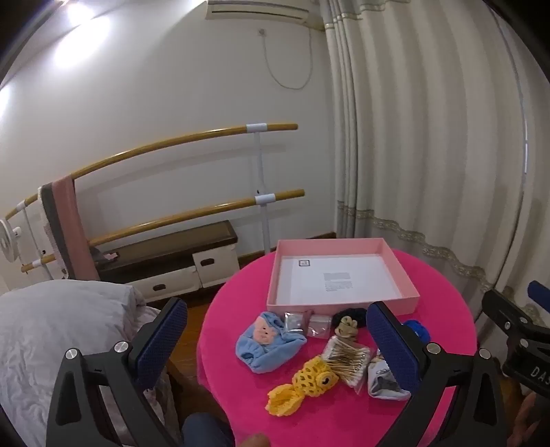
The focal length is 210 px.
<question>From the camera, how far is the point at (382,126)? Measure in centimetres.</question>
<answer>115.5 cm, roughly.</answer>
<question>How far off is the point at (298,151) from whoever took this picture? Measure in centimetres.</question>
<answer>Somewhere near 170.0 cm.</answer>
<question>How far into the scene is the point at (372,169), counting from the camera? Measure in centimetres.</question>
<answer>The camera is 145.8 cm from the point at (372,169).</answer>
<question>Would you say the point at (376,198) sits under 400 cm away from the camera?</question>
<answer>yes</answer>
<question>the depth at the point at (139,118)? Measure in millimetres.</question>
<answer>Somewhere near 1080 mm.</answer>
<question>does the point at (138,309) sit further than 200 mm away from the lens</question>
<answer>yes</answer>
